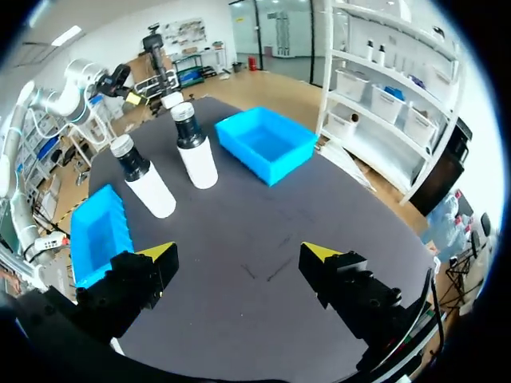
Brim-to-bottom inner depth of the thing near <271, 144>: 70 mm
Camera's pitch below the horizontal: 54°
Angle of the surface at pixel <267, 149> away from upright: 89°
